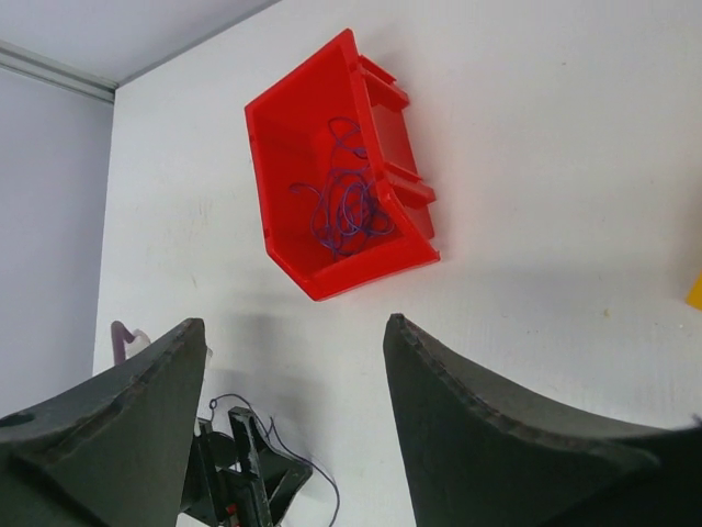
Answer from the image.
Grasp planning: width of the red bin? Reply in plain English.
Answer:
The span of the red bin from edge to edge is 12.9 cm.
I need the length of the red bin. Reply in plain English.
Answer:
The longest side of the red bin is approximately 18.1 cm.
